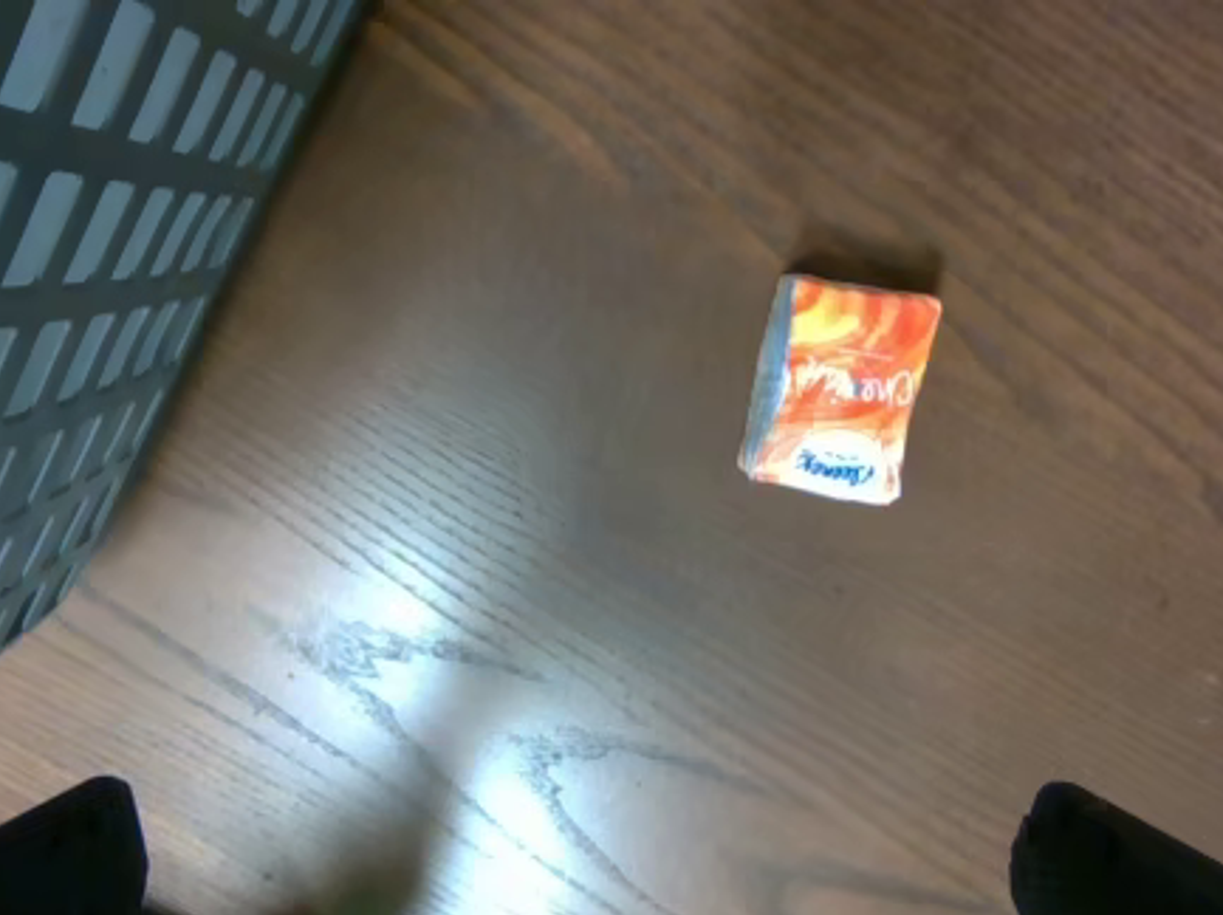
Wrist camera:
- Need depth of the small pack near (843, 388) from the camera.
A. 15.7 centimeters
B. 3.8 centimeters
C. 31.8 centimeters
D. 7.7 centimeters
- C. 31.8 centimeters
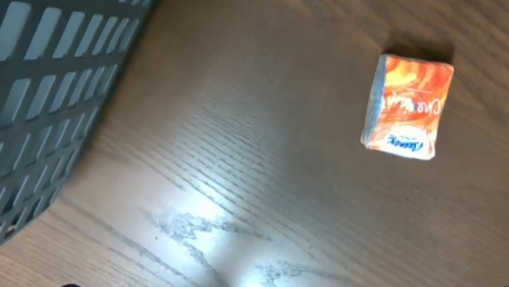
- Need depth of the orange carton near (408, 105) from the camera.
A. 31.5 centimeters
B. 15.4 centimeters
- A. 31.5 centimeters
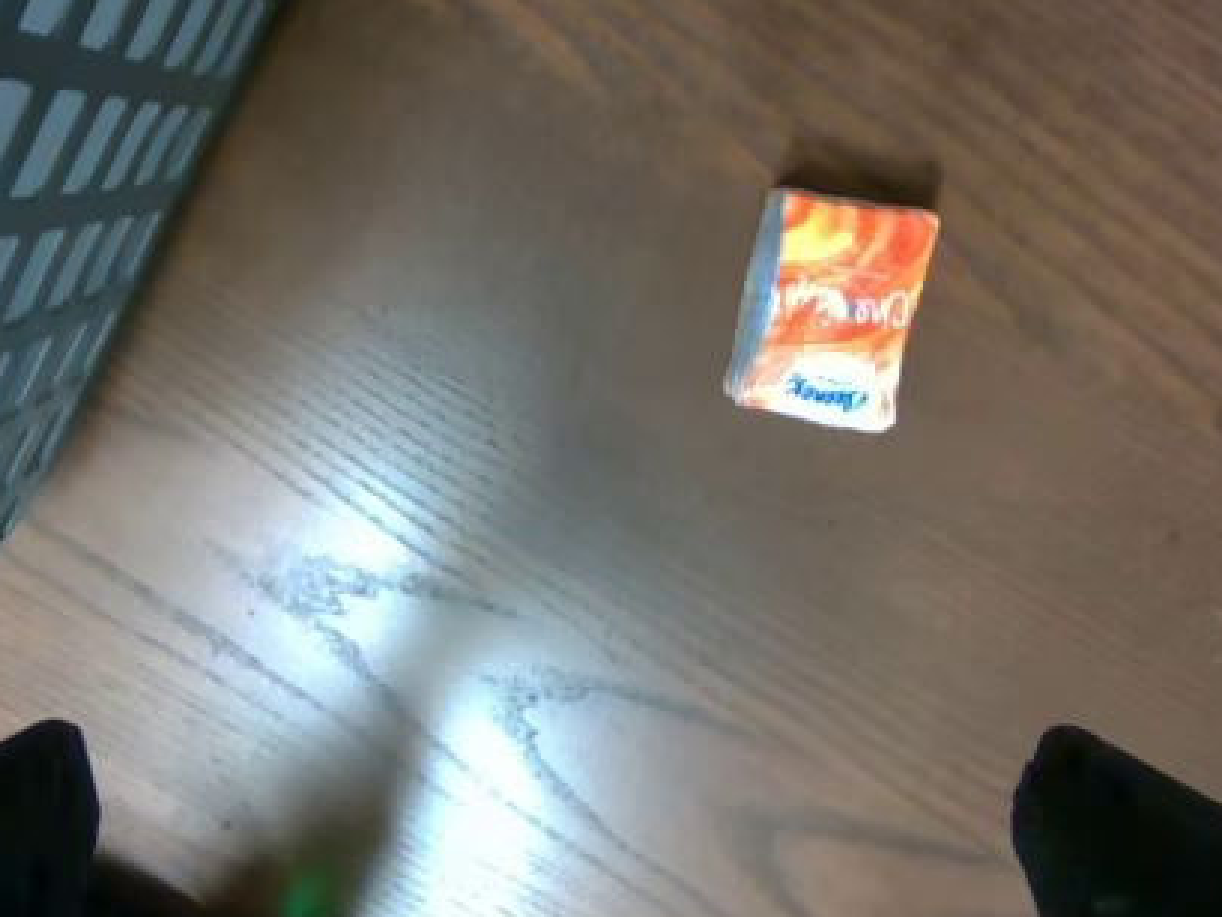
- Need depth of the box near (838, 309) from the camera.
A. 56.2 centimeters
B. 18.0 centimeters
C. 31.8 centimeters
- C. 31.8 centimeters
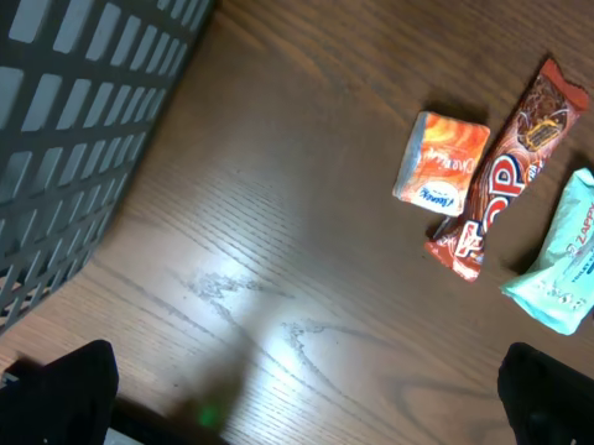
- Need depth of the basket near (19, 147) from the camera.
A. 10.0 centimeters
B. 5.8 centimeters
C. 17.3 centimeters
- C. 17.3 centimeters
